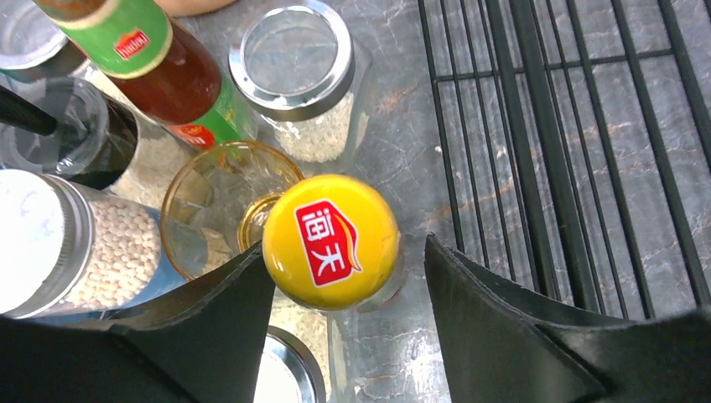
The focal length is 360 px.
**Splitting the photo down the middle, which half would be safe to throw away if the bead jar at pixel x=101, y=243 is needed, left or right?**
right

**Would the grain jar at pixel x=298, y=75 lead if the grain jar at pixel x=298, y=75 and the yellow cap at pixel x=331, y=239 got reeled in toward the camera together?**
no

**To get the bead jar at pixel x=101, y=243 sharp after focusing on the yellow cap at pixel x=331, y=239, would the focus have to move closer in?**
no

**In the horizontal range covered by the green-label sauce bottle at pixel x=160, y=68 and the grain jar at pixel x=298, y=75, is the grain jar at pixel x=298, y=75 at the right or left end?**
right

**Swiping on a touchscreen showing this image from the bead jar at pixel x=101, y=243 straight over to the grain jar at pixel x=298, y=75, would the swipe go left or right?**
right

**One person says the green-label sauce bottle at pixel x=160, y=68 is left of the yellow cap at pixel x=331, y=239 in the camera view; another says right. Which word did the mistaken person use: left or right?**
right

